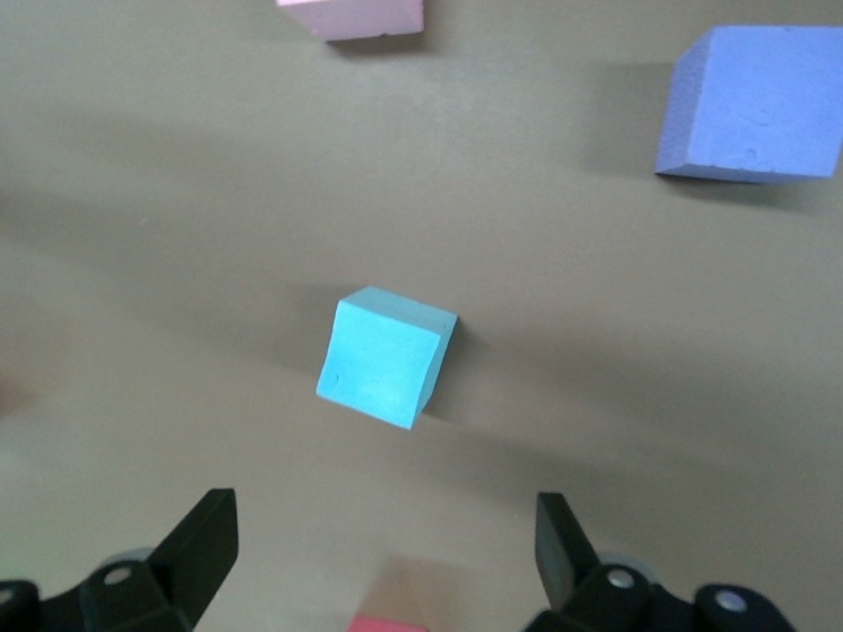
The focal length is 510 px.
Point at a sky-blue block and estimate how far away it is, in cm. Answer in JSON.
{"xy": [390, 339], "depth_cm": 28.6}
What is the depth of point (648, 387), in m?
0.316
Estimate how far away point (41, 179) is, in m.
0.388
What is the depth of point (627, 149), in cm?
29.5
